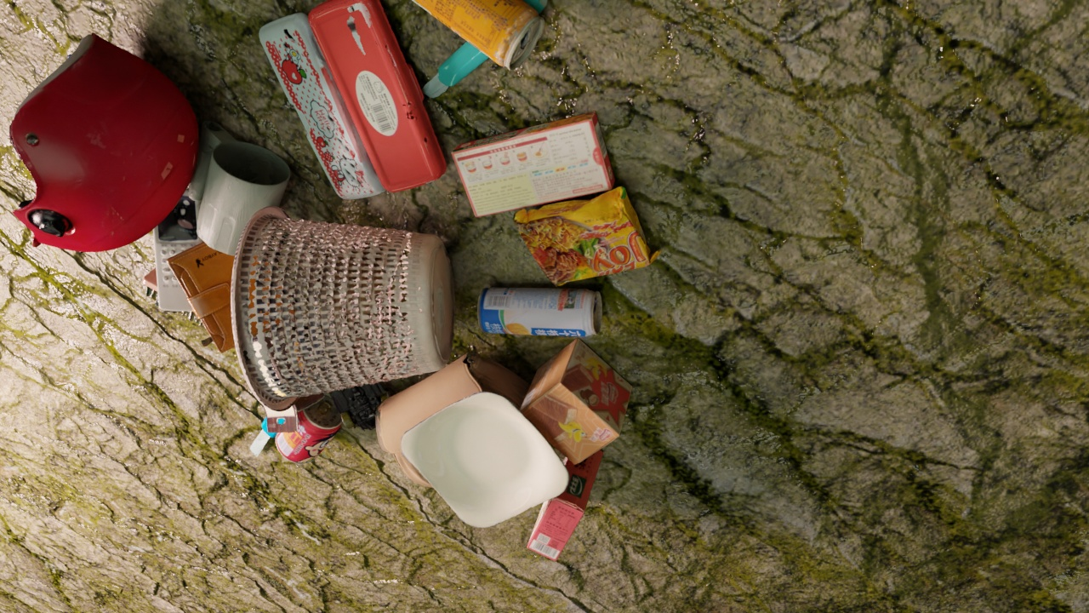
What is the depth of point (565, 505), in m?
0.961
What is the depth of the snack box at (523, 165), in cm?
80.6
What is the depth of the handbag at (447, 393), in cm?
97.9
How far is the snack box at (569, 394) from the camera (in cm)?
91.3
